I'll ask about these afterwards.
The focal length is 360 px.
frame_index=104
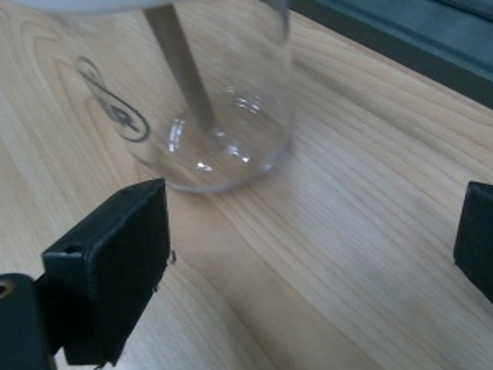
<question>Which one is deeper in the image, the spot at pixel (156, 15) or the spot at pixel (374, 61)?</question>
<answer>The spot at pixel (374, 61).</answer>
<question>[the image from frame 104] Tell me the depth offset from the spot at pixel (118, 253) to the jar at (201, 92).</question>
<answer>3.7 centimetres.</answer>
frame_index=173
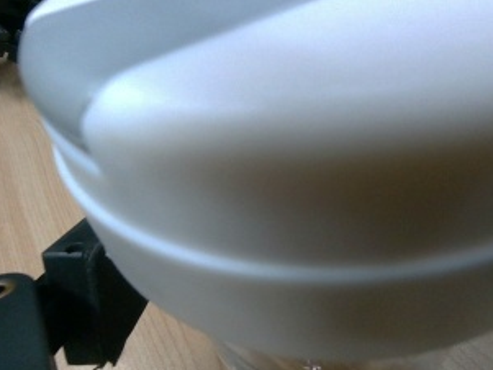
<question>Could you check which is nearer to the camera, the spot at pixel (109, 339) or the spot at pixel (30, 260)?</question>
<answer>The spot at pixel (109, 339).</answer>
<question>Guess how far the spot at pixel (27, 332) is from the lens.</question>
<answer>5.5 centimetres.</answer>
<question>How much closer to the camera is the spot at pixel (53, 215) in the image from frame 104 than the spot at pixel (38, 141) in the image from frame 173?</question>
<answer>9.1 centimetres.</answer>
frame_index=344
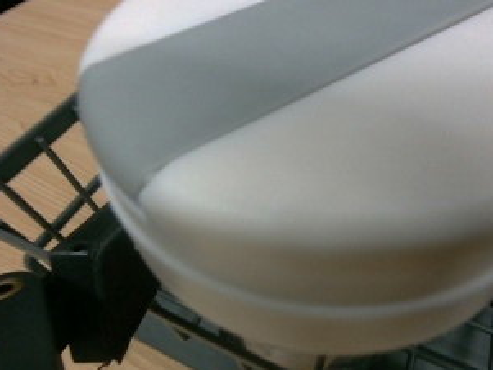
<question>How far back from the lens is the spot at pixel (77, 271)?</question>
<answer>6.5 centimetres.</answer>
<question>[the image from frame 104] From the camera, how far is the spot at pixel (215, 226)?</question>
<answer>14.3 centimetres.</answer>
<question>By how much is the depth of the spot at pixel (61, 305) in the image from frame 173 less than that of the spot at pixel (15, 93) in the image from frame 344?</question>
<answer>26.7 centimetres.</answer>
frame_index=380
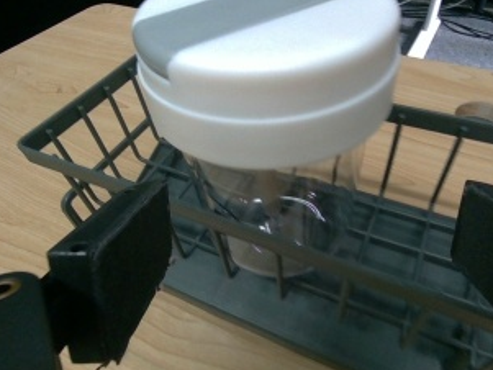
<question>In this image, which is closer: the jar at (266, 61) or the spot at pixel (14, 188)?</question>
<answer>The jar at (266, 61).</answer>
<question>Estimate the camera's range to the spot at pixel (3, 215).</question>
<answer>28.3 centimetres.</answer>
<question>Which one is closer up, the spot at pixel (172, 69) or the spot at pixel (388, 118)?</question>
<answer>The spot at pixel (172, 69).</answer>
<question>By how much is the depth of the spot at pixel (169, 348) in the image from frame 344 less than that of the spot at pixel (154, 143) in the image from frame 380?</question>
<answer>14.3 centimetres.</answer>
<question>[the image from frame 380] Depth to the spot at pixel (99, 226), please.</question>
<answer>7.1 centimetres.</answer>
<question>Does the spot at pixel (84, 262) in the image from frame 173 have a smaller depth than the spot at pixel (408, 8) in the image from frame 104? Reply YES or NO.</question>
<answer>YES.</answer>
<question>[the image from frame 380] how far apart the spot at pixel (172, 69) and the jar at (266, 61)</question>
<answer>2.4 centimetres.</answer>
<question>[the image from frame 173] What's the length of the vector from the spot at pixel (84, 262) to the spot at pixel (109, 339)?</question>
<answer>1.7 centimetres.</answer>
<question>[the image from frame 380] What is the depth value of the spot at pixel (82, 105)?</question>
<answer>18.9 centimetres.</answer>
